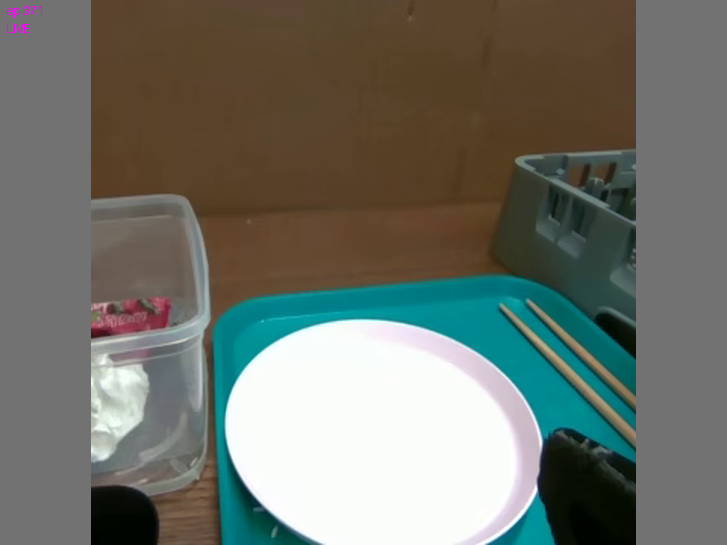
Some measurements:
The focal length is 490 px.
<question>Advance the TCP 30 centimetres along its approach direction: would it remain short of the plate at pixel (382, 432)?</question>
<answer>No</answer>
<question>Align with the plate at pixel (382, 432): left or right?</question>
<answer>Right</answer>
